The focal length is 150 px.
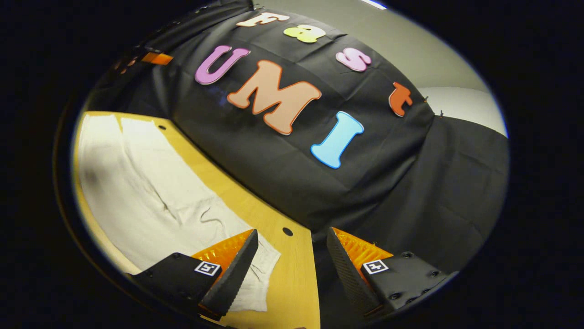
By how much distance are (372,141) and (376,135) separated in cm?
4.8

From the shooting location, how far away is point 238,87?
560 millimetres

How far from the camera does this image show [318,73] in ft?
1.844

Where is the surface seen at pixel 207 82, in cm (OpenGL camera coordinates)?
(-44.4, 50.6, -53.8)

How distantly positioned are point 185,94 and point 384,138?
114.0 centimetres

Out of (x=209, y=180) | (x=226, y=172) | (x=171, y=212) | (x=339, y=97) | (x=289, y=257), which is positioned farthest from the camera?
(x=226, y=172)

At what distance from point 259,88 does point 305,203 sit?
0.641 metres

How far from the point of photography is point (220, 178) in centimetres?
59.7

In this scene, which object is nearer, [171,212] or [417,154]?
[171,212]

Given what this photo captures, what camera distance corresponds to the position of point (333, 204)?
26.35 inches

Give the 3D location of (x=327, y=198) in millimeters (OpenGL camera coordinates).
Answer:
(165, -163, -661)

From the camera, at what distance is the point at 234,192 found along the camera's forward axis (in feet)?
1.921

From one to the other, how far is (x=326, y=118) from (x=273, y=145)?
280 millimetres

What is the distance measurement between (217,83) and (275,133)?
1.445ft

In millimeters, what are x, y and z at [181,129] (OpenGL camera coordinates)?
(-633, 251, -631)

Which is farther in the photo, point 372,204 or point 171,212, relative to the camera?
point 372,204

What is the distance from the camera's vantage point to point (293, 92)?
58.0 cm

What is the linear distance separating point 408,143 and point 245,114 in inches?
36.50

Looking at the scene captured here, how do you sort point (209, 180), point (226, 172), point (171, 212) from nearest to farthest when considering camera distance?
point (171, 212) < point (209, 180) < point (226, 172)

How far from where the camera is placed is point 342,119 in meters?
0.627

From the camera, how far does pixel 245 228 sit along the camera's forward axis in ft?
1.368

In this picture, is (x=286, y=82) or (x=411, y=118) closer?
(x=286, y=82)

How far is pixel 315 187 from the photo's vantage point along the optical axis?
0.646 meters
